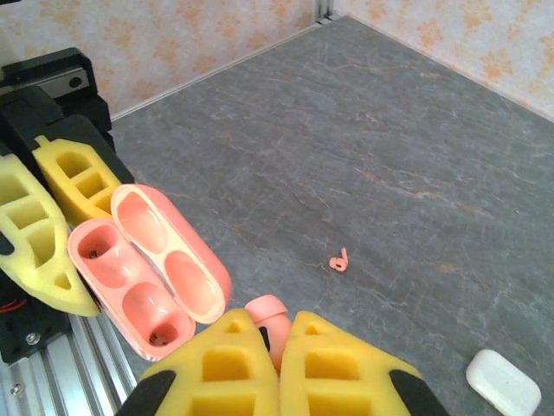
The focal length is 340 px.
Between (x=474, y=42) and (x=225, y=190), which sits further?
(x=474, y=42)

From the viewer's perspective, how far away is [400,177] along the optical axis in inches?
19.46

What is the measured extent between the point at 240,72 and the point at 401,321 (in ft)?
1.766

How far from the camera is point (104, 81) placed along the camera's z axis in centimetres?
64.1

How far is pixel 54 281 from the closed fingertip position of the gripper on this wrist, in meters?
0.087

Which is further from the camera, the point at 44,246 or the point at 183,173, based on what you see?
the point at 183,173

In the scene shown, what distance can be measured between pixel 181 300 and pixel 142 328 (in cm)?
1.6

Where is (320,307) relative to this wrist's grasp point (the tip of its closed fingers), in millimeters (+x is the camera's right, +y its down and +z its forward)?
(46, 83, 297)

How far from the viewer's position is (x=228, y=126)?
1.907 ft

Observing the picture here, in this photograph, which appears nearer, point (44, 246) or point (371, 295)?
point (44, 246)

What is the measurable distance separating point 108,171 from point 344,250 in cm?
32.8

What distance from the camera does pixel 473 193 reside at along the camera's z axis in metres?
0.470

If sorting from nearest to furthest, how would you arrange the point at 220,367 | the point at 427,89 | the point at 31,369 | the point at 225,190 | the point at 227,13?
the point at 220,367 → the point at 31,369 → the point at 225,190 → the point at 427,89 → the point at 227,13

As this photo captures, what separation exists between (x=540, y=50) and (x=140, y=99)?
0.723 m

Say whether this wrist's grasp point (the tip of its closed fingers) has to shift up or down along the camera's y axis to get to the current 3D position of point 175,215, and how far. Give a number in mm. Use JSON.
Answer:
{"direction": "up", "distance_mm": 31}

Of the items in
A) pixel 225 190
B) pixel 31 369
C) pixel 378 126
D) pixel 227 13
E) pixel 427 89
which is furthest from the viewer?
pixel 227 13

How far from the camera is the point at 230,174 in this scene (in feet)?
1.695

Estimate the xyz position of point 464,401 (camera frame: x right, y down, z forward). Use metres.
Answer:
(0.180, 0.192, 0.328)

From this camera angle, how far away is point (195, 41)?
2.296 feet

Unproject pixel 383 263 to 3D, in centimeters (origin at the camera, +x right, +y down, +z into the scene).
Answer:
(12.6, 7.2, 41.7)

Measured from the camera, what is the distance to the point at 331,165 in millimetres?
514

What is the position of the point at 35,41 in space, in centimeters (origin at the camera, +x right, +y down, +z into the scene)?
(-39.4, -26.3, 53.8)

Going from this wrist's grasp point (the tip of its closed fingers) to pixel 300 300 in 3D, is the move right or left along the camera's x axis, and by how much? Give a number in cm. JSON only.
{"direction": "right", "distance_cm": 2.3}

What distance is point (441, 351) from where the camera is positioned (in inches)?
14.00

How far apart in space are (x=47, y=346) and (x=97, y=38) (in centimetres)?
50.0

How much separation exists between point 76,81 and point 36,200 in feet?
0.225

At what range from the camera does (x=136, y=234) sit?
12.8 cm
